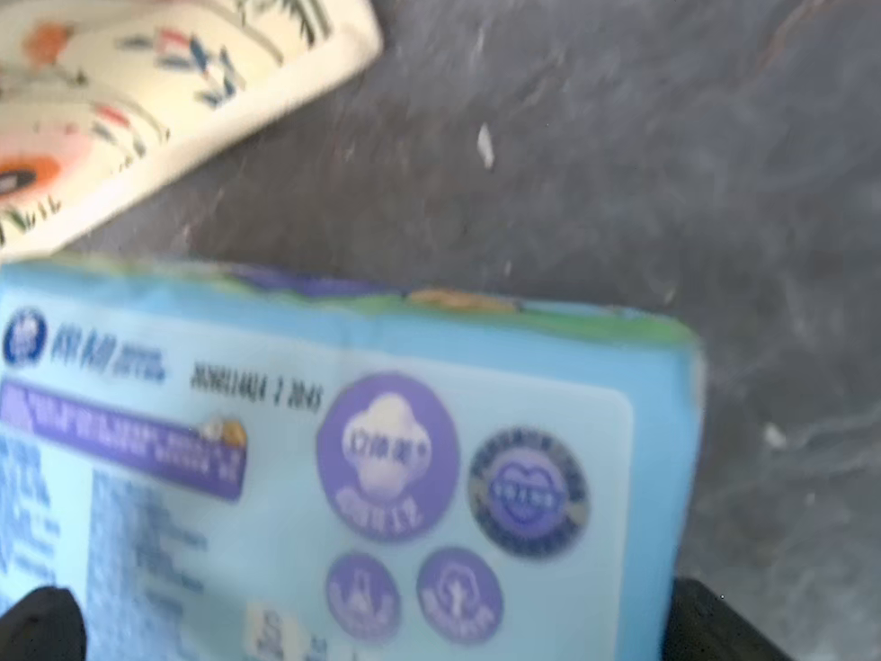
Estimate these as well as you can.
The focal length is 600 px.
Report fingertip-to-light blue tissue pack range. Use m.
about 0.020 m
